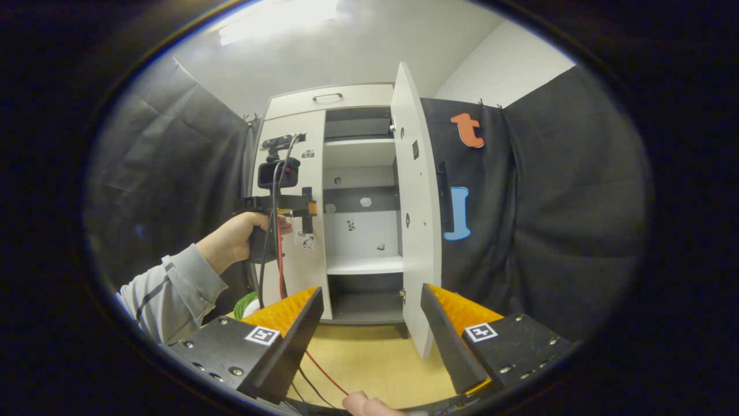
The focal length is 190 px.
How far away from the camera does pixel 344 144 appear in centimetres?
58.1

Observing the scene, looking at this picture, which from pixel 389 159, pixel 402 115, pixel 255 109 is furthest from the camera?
pixel 255 109

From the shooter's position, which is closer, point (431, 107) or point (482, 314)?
point (482, 314)

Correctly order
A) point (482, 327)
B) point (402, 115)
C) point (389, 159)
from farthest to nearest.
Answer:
point (389, 159)
point (402, 115)
point (482, 327)

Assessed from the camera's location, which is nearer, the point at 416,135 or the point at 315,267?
the point at 416,135

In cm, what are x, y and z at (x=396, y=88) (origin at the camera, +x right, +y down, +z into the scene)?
(8.0, -43.8, 45.2)

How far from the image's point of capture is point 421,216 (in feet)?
1.119

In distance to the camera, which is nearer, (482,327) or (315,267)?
(482,327)

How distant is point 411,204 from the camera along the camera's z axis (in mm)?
421

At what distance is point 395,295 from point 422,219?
2.142ft

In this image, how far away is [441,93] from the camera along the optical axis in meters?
1.919

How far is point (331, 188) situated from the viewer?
2.843ft

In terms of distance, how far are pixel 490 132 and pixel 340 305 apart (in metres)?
1.421

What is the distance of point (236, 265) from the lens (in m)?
0.793

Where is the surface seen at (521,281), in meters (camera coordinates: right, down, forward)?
(0.897, 0.468, 0.756)

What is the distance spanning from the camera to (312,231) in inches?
19.98

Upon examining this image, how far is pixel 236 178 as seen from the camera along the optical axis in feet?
2.853

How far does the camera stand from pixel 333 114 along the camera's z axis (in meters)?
0.619

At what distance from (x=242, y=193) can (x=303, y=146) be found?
62.2 centimetres

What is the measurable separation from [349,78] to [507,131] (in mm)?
1878

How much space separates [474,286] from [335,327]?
809 millimetres

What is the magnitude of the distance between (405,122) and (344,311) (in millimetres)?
786

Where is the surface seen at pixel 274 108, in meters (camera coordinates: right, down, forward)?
(-0.384, -0.469, 0.555)
